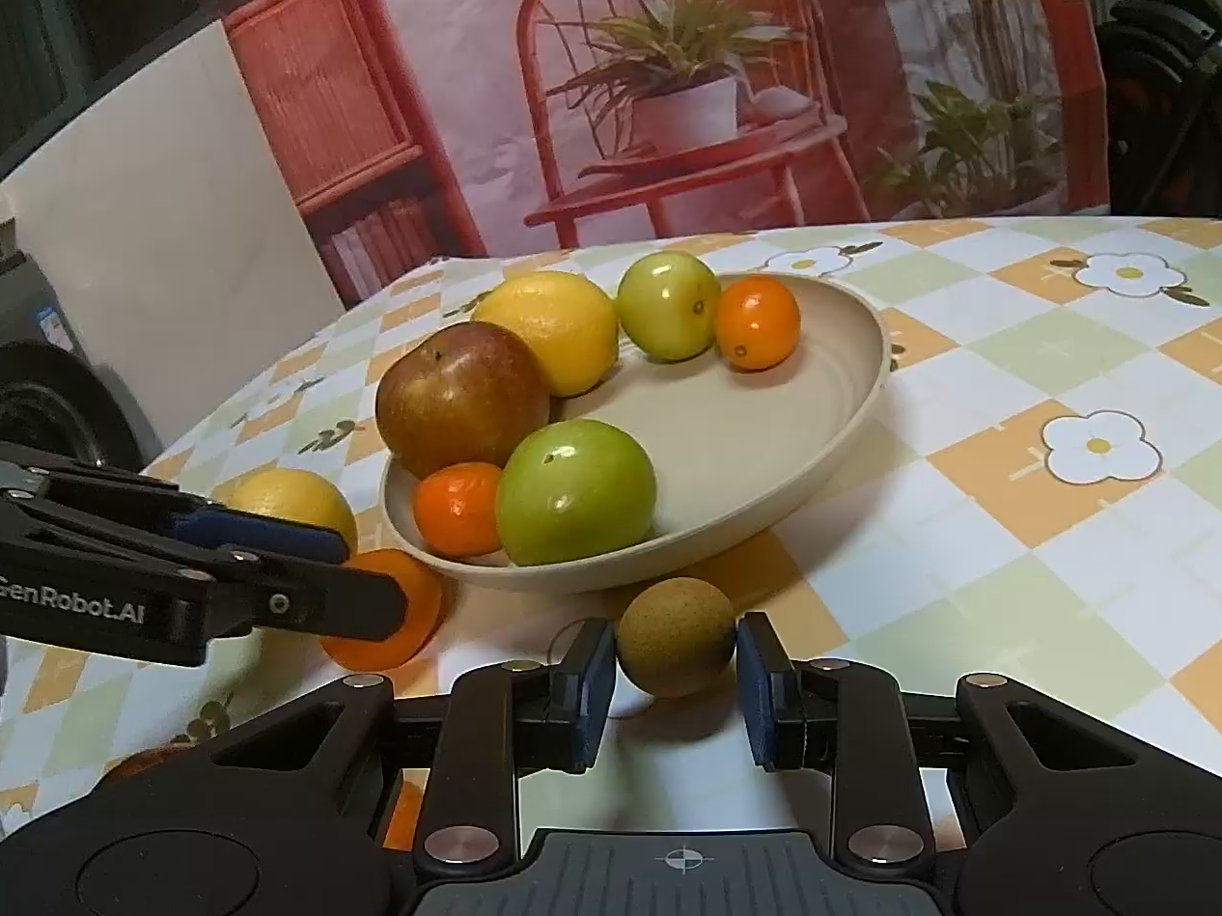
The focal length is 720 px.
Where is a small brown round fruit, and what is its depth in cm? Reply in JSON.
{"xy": [677, 634], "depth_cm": 14.3}
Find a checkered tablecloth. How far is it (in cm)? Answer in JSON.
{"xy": [1143, 465], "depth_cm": 18.5}
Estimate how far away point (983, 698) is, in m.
0.084
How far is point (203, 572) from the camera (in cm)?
12.4
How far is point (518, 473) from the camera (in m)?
0.205
